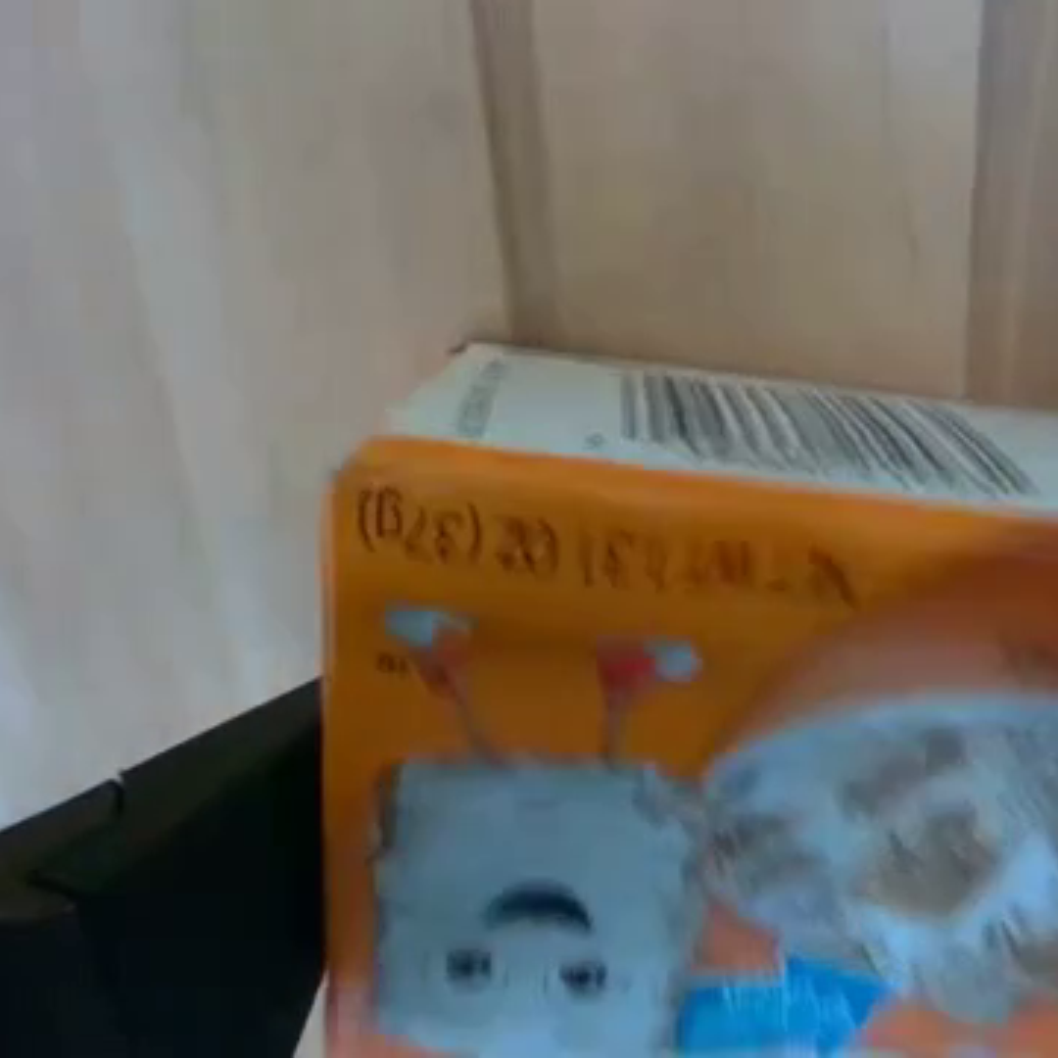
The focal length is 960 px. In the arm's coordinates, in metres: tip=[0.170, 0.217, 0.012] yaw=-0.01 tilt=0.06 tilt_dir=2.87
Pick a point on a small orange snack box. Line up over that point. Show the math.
Small orange snack box: pixel (803, 656)
Spot straight below the gripper: (740, 703)
Error right in the picture ≈ 0.003 m
Error up in the picture ≈ 0.023 m
Picture right, in the arm's axes = (cos(yaw), sin(yaw)) = (cos(-0.01), sin(-0.01)) = (1.000, -0.010)
Picture up, in the arm's axes = (-sin(yaw), cos(yaw)) = (0.010, 1.000)
Move = error right * picture right + error up * picture up = 0.003 * (1.000, -0.010) + 0.023 * (0.010, 1.000) = (0.003, 0.023) m
Target = tip + move = (0.170, 0.217) + (0.003, 0.023) = (0.173, 0.240) m
Length of the move = sqrt(0.003^2 + 0.023^2) = 0.023 m
Already lined up (within 0.02 m)? 0.023 >= 0.02, so no
